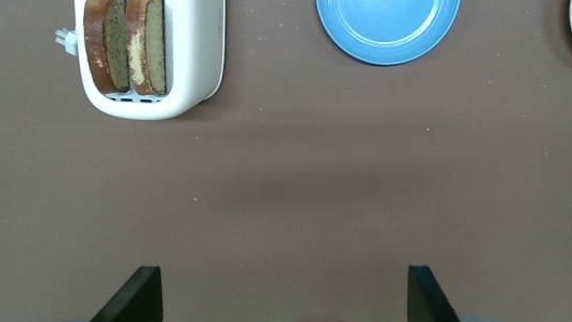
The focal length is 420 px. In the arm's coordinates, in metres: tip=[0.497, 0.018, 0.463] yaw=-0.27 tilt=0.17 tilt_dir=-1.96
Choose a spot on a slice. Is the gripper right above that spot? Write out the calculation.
Slice: pixel (144, 8)
Spot straight below the gripper: (311, 76)
Error right in the picture: about -0.153 m
Error up in the picture: about 0.104 m
Picture right, in the arm's axes = (cos(yaw), sin(yaw)) = (cos(-0.27), sin(-0.27)) = (0.964, -0.267)
Picture up, in the arm's axes = (-sin(yaw), cos(yaw)) = (0.267, 0.964)
Move = error right * picture right + error up * picture up = -0.153 * (0.964, -0.267) + 0.104 * (0.267, 0.964) = (-0.120, 0.141) m
Goal = tip + move = (0.497, 0.018) + (-0.120, 0.141) = (0.377, 0.159) m
Distance to move = sqrt((-0.120)^2 + 0.141^2) = 0.185 m
Lined up (within 0.02 m)? 0.185 >= 0.02, so no
